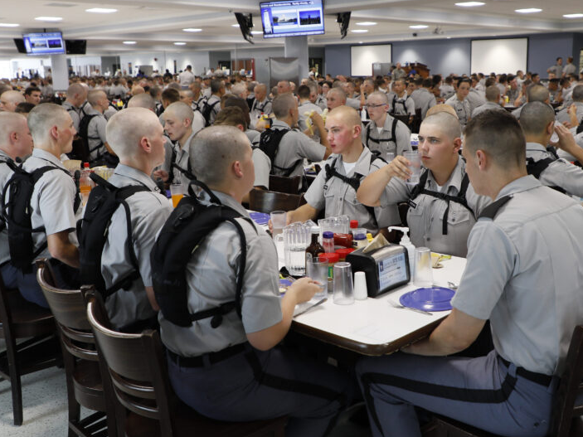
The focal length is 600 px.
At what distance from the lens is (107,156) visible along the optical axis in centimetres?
646

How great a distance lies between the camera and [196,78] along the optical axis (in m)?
15.3

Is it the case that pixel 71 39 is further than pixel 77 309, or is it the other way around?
pixel 71 39

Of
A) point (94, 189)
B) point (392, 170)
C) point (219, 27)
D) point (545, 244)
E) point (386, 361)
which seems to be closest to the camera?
point (545, 244)

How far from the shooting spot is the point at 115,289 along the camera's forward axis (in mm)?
2426

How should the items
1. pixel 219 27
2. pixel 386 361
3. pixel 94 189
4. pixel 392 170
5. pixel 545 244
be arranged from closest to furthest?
pixel 545 244 < pixel 386 361 < pixel 94 189 < pixel 392 170 < pixel 219 27

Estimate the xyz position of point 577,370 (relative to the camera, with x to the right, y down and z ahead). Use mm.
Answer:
(779, 414, 1601)

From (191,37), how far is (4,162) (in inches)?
840

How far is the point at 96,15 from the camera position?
1554 cm

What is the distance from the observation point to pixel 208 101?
820 cm

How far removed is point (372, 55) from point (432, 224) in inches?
957

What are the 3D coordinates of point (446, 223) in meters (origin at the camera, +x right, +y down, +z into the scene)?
(0.76, 0.02, 2.91)

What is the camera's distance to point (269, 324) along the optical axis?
1847 millimetres

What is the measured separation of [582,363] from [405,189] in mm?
1777

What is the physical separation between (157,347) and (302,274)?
34.2 inches

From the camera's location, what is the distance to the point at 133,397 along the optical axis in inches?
78.0

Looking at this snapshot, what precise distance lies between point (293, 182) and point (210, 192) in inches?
98.9

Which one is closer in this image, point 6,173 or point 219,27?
point 6,173

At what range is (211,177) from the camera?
6.47ft

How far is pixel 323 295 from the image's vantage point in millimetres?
2246

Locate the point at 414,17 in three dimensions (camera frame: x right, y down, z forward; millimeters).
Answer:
(3101, -5079, 14763)

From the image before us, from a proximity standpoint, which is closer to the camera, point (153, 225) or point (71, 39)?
point (153, 225)

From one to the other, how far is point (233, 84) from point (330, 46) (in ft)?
57.9
